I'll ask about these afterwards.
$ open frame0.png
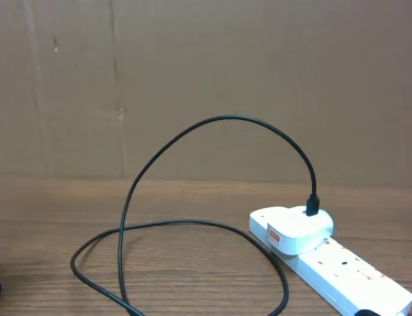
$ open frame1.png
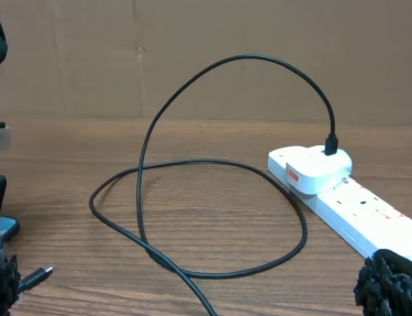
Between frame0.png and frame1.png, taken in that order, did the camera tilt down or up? Down
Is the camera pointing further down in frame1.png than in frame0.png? Yes
